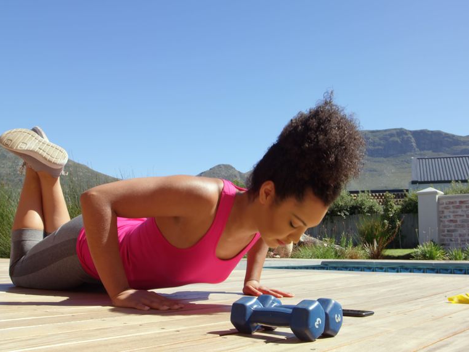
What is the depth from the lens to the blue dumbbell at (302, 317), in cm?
158.4
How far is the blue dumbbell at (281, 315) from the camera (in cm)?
155.6
